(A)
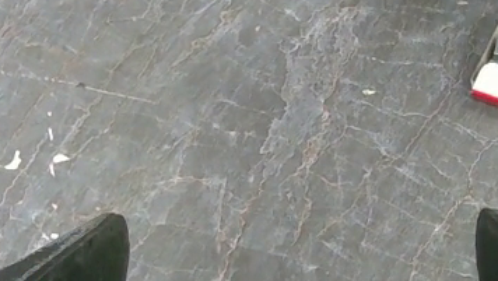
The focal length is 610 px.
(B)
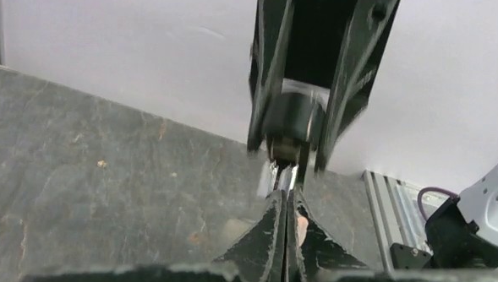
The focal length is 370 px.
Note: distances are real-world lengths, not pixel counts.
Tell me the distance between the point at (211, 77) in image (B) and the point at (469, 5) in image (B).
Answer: 44.8 centimeters
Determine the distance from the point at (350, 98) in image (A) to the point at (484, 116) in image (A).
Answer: 6.4 centimeters
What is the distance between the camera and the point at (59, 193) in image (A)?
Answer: 30.5 centimeters
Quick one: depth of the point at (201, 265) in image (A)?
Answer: 26.8 centimeters
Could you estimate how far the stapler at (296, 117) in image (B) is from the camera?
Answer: 16.0 centimeters
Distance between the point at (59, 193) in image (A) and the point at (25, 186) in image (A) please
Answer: 2.0 centimeters
